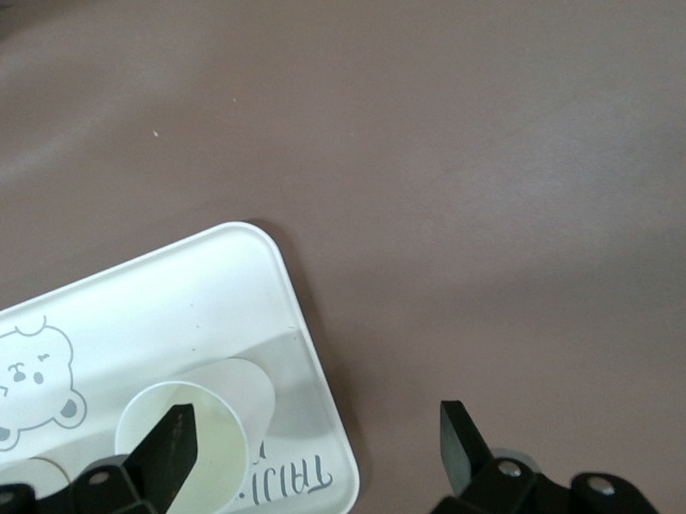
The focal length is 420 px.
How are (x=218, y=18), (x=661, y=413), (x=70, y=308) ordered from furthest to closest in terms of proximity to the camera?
1. (x=70, y=308)
2. (x=218, y=18)
3. (x=661, y=413)

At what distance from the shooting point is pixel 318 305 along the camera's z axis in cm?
29.4

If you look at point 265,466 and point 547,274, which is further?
point 265,466

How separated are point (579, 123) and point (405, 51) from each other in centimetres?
12.3

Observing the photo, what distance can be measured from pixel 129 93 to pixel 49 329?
191 millimetres

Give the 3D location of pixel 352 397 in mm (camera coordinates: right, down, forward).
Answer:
(5, 99, 293)

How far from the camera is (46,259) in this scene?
1.047 ft

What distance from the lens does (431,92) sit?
27.8 cm

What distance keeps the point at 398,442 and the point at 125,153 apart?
29.0 centimetres

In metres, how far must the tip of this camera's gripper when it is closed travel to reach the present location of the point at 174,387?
0.104

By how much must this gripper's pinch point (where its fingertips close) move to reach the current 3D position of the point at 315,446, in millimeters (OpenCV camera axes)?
(-11, 74, 131)

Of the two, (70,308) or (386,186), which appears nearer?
(386,186)

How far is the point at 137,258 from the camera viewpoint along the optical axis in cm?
30.1

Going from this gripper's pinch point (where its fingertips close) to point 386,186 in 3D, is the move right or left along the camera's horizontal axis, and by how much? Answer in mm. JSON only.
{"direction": "right", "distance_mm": 39}

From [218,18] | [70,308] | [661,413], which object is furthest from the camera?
[70,308]

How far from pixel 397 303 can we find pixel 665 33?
0.788ft

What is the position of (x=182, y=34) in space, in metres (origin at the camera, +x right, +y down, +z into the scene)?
(-0.118, -0.163, 0.299)

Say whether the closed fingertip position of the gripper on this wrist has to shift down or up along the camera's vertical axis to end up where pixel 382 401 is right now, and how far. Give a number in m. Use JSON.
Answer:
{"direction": "down", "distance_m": 0.040}

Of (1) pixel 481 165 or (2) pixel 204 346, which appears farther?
(2) pixel 204 346

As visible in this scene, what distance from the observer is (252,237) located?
0.295m

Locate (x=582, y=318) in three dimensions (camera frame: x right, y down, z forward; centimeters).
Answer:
(15.6, 3.9, 27.1)

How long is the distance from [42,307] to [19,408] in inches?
3.30

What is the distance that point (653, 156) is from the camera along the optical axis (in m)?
0.262

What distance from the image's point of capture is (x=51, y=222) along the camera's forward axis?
317 millimetres

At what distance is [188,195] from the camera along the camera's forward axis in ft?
0.993

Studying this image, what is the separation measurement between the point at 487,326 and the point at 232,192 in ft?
0.660

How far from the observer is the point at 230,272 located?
0.297 m
